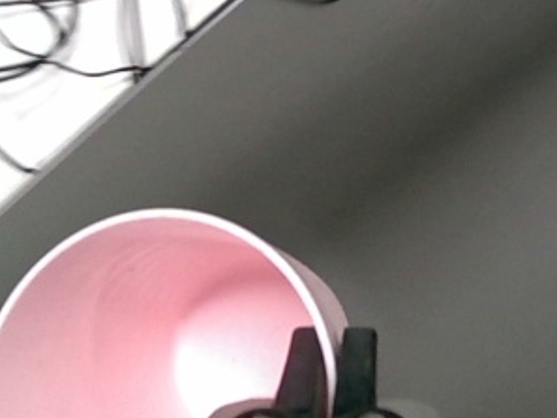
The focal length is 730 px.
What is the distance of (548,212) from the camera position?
503 millimetres

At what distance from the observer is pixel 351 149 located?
21.37 inches

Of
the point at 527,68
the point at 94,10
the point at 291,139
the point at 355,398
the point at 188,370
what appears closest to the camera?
the point at 355,398

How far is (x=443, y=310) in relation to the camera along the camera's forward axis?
20.63 inches

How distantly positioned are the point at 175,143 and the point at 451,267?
233 millimetres

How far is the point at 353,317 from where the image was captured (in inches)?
21.37

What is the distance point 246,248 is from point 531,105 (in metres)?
0.370

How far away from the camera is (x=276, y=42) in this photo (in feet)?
1.834

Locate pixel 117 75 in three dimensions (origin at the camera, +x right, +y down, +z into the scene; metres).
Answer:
(-0.129, -0.108, 0.596)

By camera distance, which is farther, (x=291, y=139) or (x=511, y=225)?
(x=291, y=139)

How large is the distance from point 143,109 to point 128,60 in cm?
4.3

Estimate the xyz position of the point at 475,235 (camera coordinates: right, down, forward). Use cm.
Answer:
(14.2, 1.9, 51.7)

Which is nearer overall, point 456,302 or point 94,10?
point 456,302

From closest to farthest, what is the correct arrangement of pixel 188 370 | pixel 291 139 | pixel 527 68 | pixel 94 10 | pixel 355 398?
pixel 355 398 < pixel 188 370 < pixel 527 68 < pixel 291 139 < pixel 94 10

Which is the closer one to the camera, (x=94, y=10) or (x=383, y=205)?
(x=383, y=205)

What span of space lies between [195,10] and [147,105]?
0.280ft

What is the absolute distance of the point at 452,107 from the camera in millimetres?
521

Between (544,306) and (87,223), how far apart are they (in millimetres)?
357

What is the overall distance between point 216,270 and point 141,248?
0.030m

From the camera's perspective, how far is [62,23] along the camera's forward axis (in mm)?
609

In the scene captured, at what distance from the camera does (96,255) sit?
6.93 inches

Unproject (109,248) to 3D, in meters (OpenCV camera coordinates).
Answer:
(-0.039, 0.009, 0.177)

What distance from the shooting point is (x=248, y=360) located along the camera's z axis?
21.5 cm
